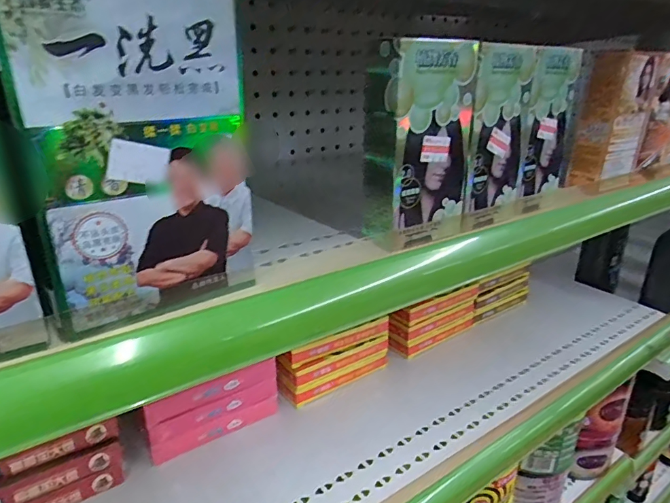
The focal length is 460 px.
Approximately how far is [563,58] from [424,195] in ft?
0.51

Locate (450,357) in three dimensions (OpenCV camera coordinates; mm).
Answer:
(170, 157, 674)

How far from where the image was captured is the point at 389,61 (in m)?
0.25

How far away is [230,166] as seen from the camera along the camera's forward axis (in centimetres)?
21.0

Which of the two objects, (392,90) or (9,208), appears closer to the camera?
(9,208)

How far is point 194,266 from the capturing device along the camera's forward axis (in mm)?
214

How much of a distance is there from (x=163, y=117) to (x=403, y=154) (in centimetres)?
13.5

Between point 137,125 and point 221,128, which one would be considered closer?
point 137,125

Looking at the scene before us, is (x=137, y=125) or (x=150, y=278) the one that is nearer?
(x=137, y=125)

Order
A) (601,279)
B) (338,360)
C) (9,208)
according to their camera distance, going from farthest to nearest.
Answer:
(601,279) > (338,360) > (9,208)

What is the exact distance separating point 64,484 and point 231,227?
1.037 feet

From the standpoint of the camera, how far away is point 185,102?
18.8cm

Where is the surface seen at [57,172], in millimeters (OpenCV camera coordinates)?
(-102, -29, 168)

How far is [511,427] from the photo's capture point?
47.8 centimetres

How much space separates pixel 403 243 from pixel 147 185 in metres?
0.16

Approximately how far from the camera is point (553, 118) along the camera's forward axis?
348 mm

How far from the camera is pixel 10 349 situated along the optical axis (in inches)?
6.98

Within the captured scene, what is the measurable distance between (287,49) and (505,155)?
36.2cm

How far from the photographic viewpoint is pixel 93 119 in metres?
0.17

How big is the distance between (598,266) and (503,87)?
0.71 meters

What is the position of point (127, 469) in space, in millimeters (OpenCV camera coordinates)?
(-194, 203, 425)

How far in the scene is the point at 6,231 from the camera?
166mm

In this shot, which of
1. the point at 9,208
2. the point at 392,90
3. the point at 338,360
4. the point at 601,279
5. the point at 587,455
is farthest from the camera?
the point at 601,279
